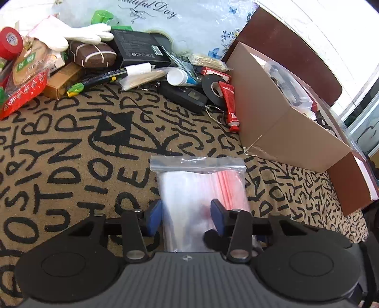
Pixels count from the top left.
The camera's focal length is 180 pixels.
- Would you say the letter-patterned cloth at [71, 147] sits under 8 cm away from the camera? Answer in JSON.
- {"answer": false}
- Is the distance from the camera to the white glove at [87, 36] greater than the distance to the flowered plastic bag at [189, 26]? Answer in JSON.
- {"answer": false}
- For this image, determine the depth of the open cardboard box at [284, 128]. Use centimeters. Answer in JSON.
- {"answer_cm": 23.3}
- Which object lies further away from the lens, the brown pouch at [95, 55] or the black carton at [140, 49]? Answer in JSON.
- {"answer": "black carton"}
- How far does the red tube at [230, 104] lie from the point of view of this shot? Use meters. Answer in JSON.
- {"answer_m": 0.308}
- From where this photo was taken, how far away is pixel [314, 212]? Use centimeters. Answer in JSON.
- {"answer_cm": 27.0}
